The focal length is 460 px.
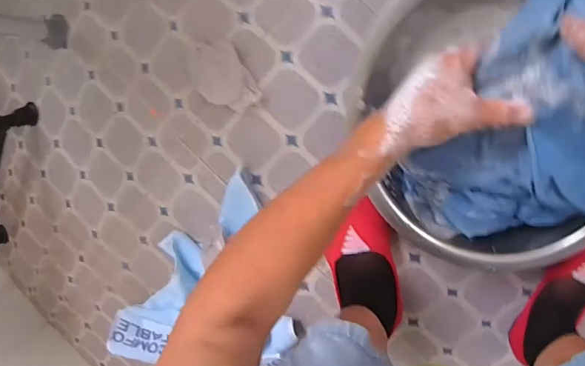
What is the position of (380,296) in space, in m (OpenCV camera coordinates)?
(0.106, 0.140, 0.540)

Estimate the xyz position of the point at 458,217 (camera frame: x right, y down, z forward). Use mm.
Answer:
(170, 36, 448)

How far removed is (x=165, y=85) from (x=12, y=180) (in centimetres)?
44.0

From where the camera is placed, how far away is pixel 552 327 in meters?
0.483

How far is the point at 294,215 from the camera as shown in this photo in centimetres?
35.2

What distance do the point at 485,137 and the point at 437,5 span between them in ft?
0.495

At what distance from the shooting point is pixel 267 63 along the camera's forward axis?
0.557m

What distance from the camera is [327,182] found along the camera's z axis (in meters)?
0.358

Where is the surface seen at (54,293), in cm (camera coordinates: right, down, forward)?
(-50.9, 23.3, 84.9)

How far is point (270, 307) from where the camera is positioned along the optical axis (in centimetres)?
35.5

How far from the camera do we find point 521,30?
0.307 metres

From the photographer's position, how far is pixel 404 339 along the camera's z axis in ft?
2.046

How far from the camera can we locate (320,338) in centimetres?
34.0

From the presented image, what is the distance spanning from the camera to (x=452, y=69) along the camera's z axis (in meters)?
0.344
